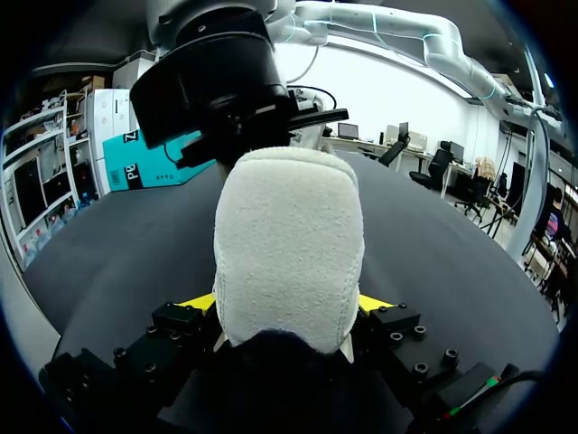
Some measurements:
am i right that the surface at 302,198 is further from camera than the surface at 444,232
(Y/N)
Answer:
N.
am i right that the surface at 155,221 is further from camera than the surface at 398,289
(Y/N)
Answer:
Y.
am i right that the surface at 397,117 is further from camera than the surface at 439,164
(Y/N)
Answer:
Y.
